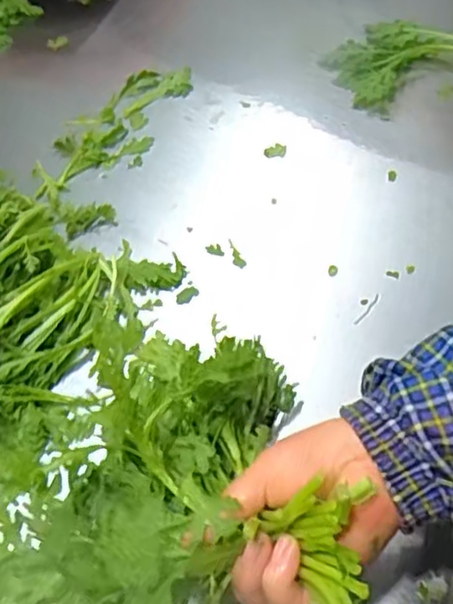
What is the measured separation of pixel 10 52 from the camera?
30.95 inches

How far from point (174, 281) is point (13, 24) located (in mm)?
481

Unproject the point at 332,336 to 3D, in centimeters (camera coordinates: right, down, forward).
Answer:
(8.7, 2.7, 51.9)

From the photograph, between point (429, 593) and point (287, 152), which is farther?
point (287, 152)

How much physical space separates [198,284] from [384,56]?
35.9cm

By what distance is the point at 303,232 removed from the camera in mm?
578

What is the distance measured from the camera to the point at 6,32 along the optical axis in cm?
79.4

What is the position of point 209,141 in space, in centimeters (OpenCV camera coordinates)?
(-1.8, -17.1, 66.0)

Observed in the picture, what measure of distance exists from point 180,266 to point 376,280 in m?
0.173

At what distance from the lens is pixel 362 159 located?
0.619 m

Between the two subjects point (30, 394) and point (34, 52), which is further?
point (34, 52)

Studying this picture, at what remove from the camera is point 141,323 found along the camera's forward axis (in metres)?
0.528

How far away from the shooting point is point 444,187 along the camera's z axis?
586 mm

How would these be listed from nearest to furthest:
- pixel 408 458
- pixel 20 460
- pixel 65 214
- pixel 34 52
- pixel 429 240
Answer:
pixel 408 458 → pixel 20 460 → pixel 429 240 → pixel 65 214 → pixel 34 52

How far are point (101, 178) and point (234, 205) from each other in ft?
0.485

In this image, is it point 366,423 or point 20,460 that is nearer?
point 366,423

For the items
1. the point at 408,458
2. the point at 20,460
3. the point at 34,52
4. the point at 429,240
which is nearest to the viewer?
the point at 408,458

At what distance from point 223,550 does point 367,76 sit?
53.0 cm

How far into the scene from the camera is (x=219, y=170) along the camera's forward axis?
635 millimetres

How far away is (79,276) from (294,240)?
0.193 meters

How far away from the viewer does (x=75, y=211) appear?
24.17 inches

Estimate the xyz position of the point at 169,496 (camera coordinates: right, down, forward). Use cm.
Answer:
(-3.2, 11.0, 37.4)

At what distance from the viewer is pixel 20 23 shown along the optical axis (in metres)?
0.804
